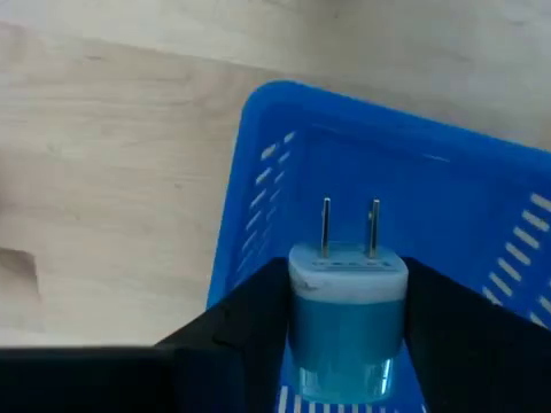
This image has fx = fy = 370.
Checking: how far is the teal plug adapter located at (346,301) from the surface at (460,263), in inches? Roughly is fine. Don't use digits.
four inches
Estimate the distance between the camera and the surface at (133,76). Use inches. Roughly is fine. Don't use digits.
six inches
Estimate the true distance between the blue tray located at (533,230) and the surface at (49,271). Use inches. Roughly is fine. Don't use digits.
eight inches
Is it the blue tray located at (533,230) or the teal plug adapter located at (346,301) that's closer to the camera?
the teal plug adapter
